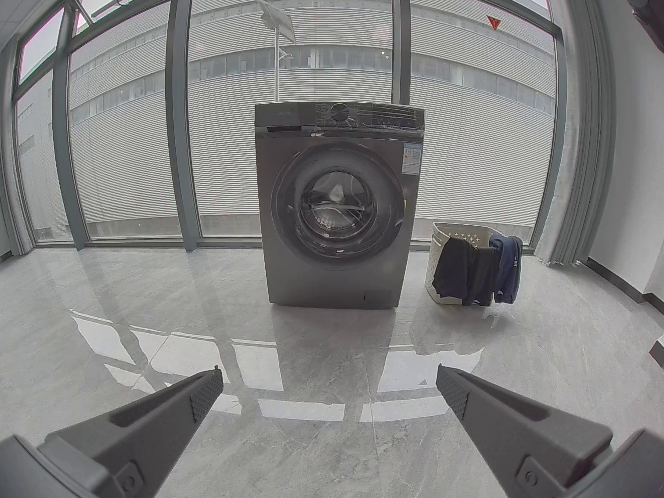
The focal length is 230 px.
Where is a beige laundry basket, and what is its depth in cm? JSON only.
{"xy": [478, 235], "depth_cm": 110.7}
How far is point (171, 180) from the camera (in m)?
1.488
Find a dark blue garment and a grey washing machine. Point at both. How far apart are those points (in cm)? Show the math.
Dark blue garment: pixel (510, 247), depth ~ 84.9 cm
Grey washing machine: pixel (338, 167), depth ~ 75.8 cm
Difference across the image ~ 83.1 cm
Depth difference = 84.9 - 75.8 = 9.1 cm
Total distance = sqrt(difference across the image**2 + depth difference**2) = sqrt(83.1**2 + 9.1**2) = 83.6 cm
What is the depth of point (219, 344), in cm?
80.6
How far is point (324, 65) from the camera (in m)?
1.175
